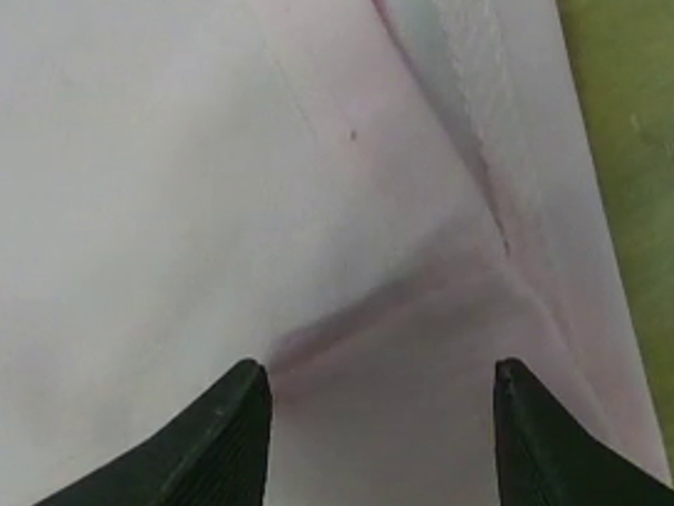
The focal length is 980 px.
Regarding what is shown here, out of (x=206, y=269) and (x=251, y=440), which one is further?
(x=206, y=269)

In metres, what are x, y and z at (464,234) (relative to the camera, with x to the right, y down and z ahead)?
(0.021, -0.003, 0.156)

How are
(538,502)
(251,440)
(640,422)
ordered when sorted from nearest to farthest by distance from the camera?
(538,502), (251,440), (640,422)

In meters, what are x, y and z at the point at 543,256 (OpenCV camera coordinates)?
(0.033, 0.001, 0.154)

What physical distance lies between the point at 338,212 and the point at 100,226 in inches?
1.66

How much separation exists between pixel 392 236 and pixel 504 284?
0.065 feet

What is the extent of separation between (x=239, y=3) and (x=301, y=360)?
0.060 m

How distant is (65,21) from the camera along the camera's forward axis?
0.162 meters

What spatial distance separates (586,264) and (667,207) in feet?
0.051

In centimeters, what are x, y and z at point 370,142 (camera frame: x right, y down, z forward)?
(0.6, -1.8, 15.6)

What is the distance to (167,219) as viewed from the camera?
0.167 meters

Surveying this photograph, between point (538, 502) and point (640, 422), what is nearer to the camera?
point (538, 502)

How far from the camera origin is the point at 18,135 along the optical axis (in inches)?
6.67

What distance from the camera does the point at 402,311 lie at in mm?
162

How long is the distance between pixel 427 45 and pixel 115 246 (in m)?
0.064

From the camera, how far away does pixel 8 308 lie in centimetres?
17.9

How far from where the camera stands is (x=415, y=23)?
0.149m

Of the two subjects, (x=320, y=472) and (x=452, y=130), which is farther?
(x=320, y=472)

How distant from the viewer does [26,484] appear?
188mm

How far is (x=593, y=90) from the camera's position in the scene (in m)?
0.146

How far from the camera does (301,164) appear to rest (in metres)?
0.159

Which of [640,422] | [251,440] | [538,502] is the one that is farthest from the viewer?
[640,422]

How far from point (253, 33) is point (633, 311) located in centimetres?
7.5
